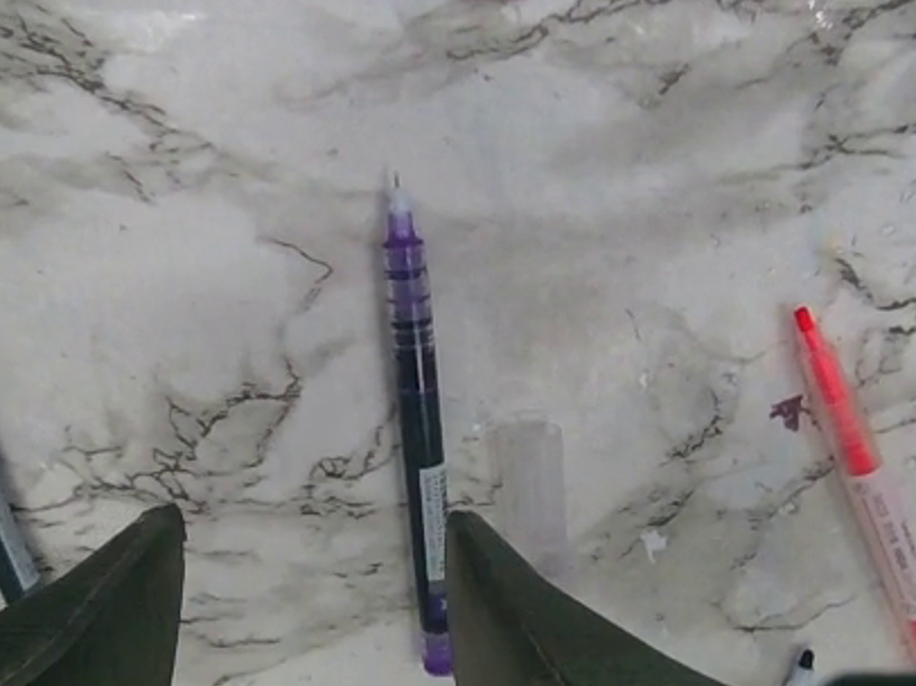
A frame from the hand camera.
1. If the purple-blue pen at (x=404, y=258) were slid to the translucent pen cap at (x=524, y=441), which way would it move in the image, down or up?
down
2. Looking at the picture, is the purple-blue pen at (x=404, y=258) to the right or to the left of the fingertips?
right
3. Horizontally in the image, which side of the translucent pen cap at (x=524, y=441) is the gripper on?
left
